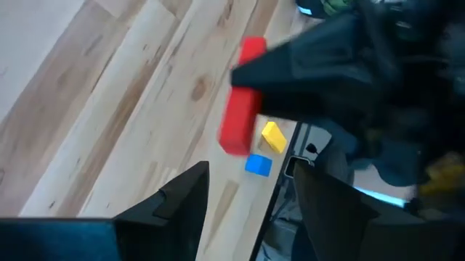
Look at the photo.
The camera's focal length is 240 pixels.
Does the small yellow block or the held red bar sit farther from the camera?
The small yellow block.
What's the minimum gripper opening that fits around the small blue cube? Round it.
4 centimeters.
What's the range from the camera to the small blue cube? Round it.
39 centimeters.
